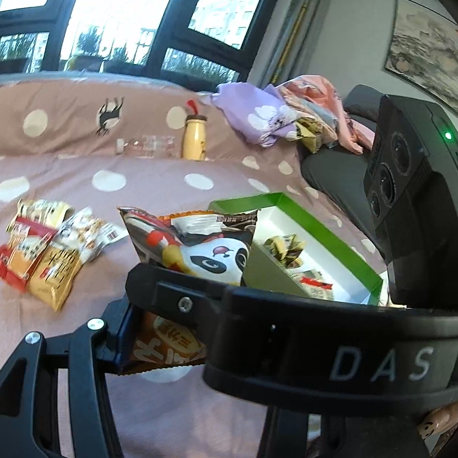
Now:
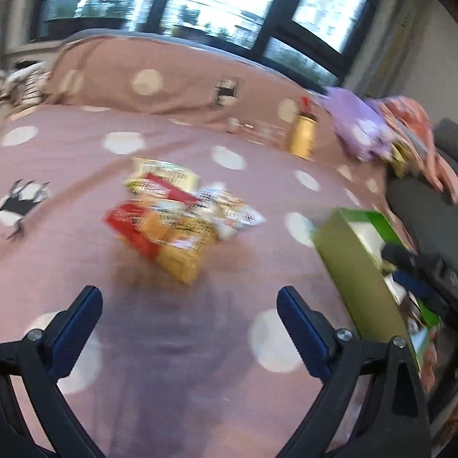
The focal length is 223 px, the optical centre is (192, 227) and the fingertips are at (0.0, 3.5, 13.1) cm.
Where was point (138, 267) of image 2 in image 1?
[19, 301]
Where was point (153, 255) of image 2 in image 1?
[27, 288]
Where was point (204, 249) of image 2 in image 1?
[66, 274]
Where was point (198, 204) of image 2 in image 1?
[60, 235]
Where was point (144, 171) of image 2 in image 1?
[20, 214]
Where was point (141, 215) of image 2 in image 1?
[10, 255]
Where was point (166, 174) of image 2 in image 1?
[38, 212]
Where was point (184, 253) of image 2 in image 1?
[46, 282]
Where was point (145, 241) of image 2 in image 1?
[15, 278]
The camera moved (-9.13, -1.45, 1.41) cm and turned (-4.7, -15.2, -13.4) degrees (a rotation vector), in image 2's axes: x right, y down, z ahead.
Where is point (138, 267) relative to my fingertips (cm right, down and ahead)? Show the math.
In image 1: (19, 301)
Lens distortion: too large to triangulate
Depth ≈ 20.7 cm
Right of the camera ≈ -5.1 cm
Down from the camera ≈ 3.9 cm
From the fingertips = (right, down, depth) − fingertips = (-5.1, 3.9, 20.7) − (0.0, 3.5, 13.1) = (-5.1, 0.4, 7.6) cm
Is that point where the fingertips would close? no
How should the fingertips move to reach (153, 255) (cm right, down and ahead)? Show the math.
In image 1: (27, 288)
Lens distortion: too large to triangulate
Depth ≈ 19.5 cm
Right of the camera = (x − centre x) × depth / focal length = (153 − 192) × 19.5 / 223 = -3.4 cm
Down from the camera = (y − centre y) × depth / focal length = (255 − 227) × 19.5 / 223 = 2.4 cm
From the fingertips = (right, down, depth) − fingertips = (-3.4, 2.4, 19.5) − (0.0, 3.5, 13.1) = (-3.4, -1.1, 6.4) cm
Is that point where the fingertips would close? no
